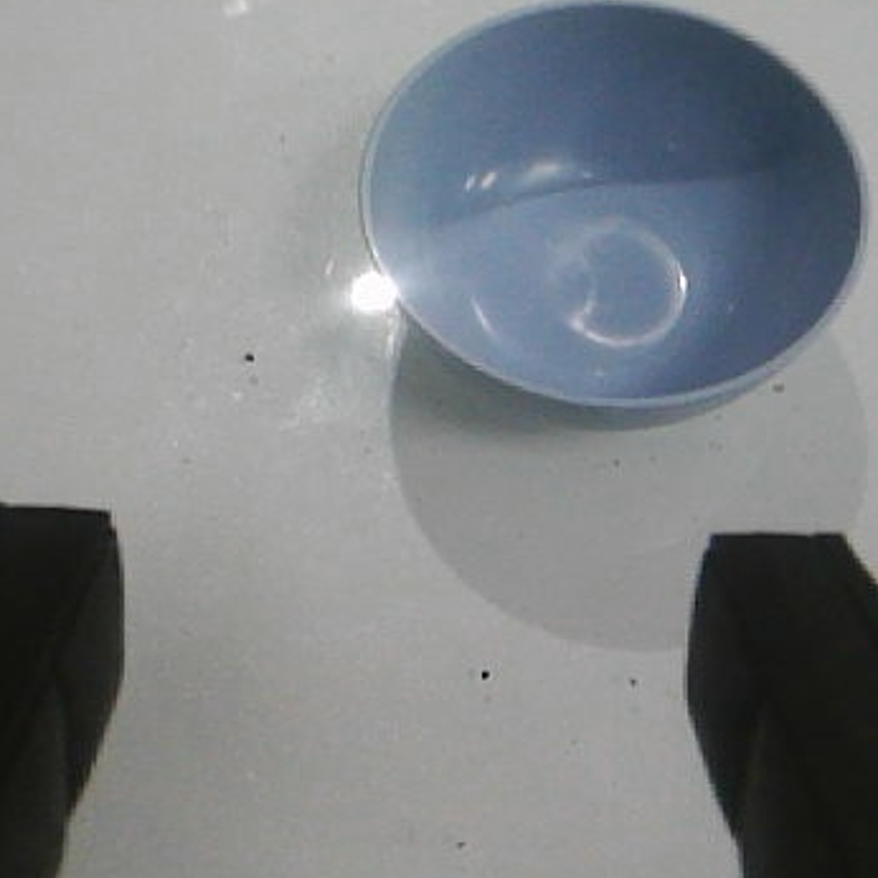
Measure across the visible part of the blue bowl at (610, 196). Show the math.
True span ≈ 13.2 cm
Edge pixels: (364, 206), (861, 206)
Apparent span = 861 − 364 = 497 px
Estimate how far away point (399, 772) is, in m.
0.314
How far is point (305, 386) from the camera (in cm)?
36.8
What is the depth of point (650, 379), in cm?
35.9
